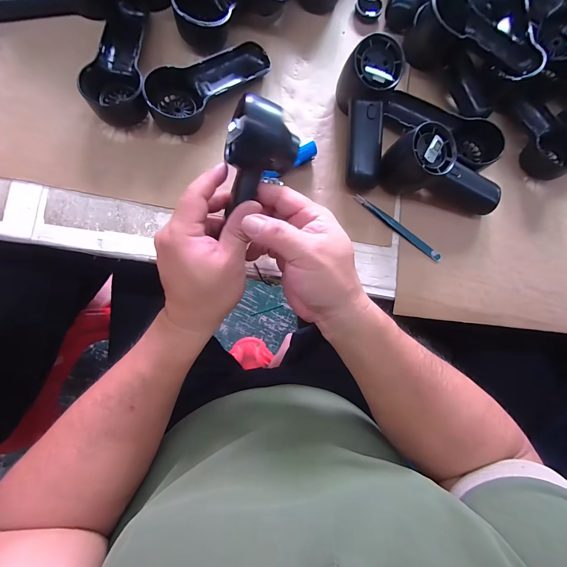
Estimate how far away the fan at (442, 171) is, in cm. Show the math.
Opposite edges: (380, 163), (501, 194)
Real size across the line of sight ≈ 14.5 cm
Size in pixels = √((501 − 380)² + (194 − 163)²) = 125 px
Focal length ≈ 280 px
Depth = focal length × real size / size in pixels = 280 × 14.5 / 125 = 32.5 cm
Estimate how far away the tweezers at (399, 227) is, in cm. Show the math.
Opposite edges: (355, 195), (440, 261)
Real size across the line of sight ≈ 13.1 cm
Size in pixels = √((440 − 355)² + (261 − 195)²) = 108 px
Depth = focal length × real size / size in pixels = 280 × 13.1 / 108 = 34.0 cm
